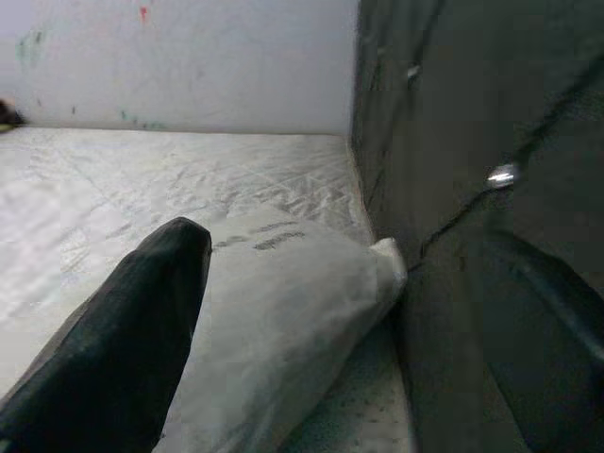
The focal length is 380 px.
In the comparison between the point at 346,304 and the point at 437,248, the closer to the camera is the point at 437,248.
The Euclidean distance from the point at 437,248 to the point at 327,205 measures 54 cm.
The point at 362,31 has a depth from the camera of 101 cm.
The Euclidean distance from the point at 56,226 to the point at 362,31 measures 87 cm.
